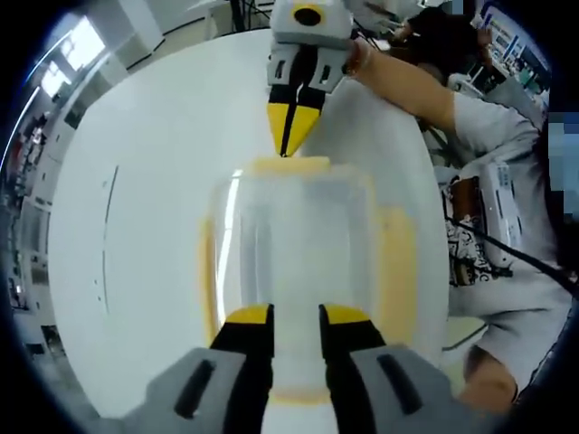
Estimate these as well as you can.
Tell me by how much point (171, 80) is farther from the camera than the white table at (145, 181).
6.6 centimeters

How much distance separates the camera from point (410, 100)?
22.9 centimeters

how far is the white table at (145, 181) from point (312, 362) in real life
35.8 centimeters

